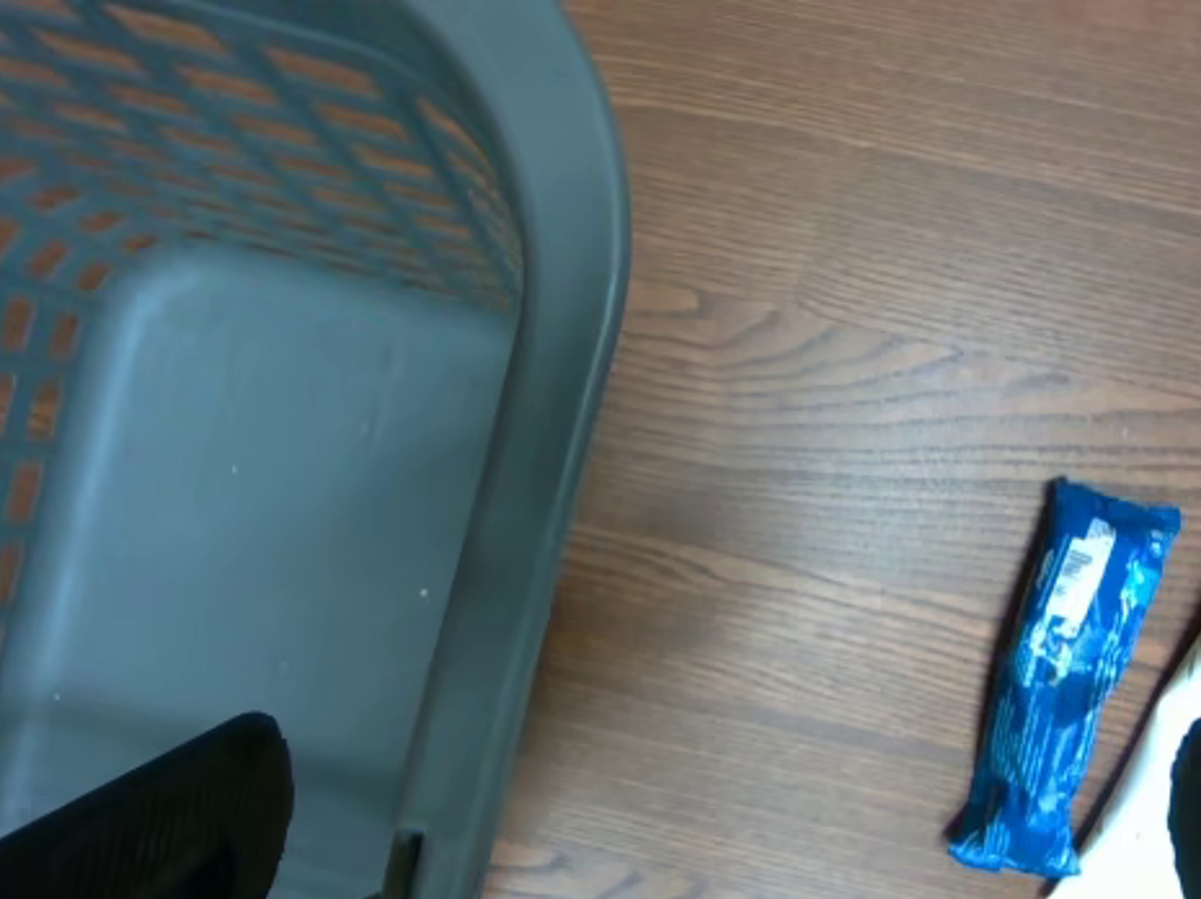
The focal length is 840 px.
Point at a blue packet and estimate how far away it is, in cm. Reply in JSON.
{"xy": [1109, 541], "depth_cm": 38.5}
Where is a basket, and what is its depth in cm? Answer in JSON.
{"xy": [259, 210], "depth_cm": 32.9}
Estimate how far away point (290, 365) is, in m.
0.411
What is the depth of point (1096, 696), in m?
0.378
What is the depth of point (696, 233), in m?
0.416
